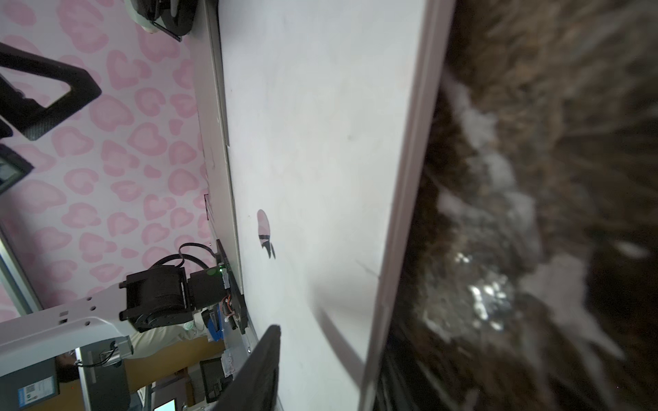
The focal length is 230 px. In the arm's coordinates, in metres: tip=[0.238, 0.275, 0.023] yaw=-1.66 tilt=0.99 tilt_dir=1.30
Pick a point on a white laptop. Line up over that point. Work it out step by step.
White laptop: at (320, 141)
Where the gripper would land: (339, 331)
Gap right in the image ≈ -0.007 m
Gap up in the image ≈ 0.073 m
Image right, in the arm's axes = (cos(yaw), sin(yaw)) = (cos(-1.66), sin(-1.66)) = (-0.089, -0.996)
Image up, in the arm's axes = (-sin(yaw), cos(yaw)) = (0.996, -0.089)
Move = gap right × image right + gap up × image up = -0.007 × (-0.089, -0.996) + 0.073 × (0.996, -0.089) = (0.073, 0.000) m
Target = tip + move = (0.238, 0.275) + (0.073, 0.000) = (0.311, 0.275) m
Distance to move = √(0.073² + 0.000²) = 0.073 m
Lined up to begin with (within 0.02 m)? 0.073 ≥ 0.02, so no
